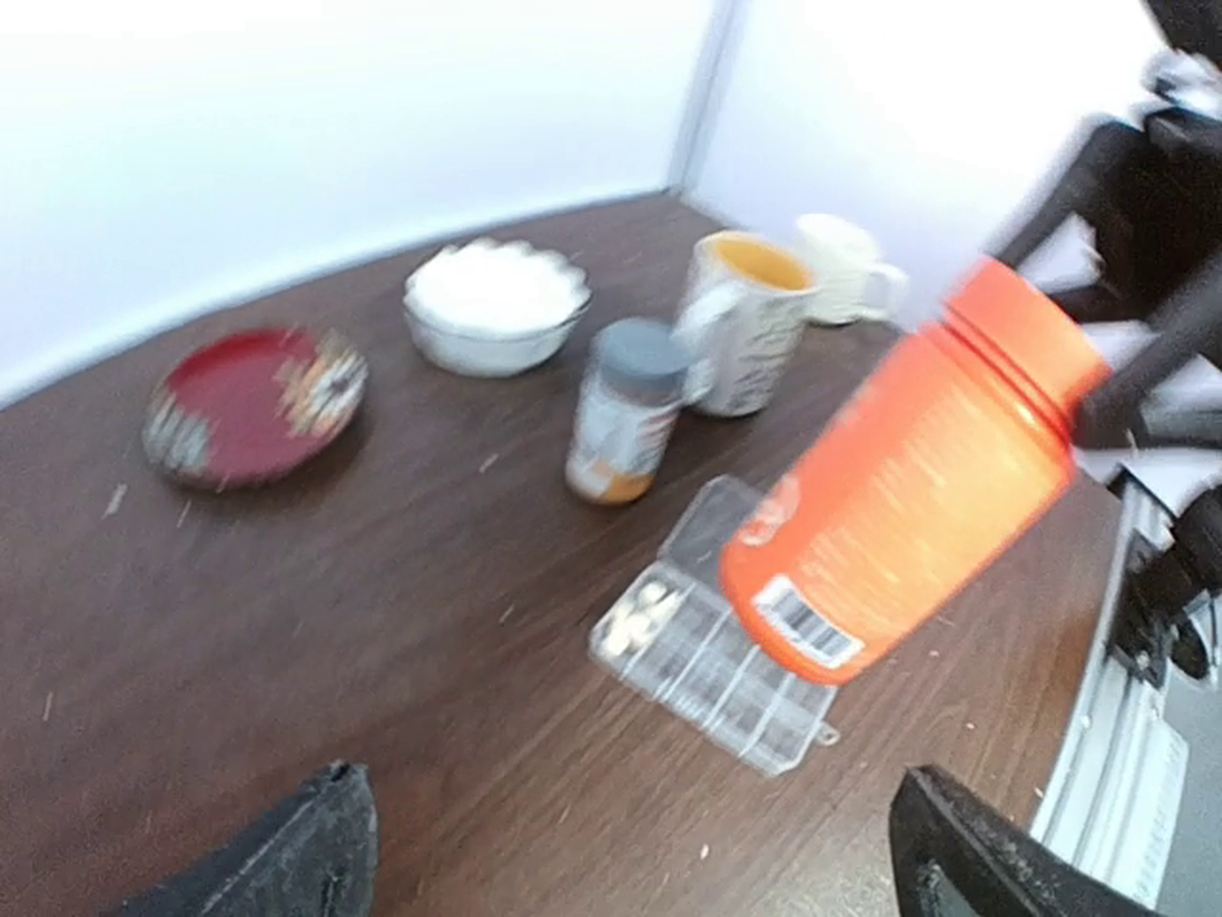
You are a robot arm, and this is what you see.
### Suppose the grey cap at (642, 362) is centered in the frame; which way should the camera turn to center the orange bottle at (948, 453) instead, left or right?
right

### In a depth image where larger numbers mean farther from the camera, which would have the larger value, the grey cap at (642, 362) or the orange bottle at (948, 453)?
the grey cap

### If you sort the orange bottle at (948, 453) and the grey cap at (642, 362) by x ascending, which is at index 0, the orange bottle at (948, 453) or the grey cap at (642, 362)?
the grey cap

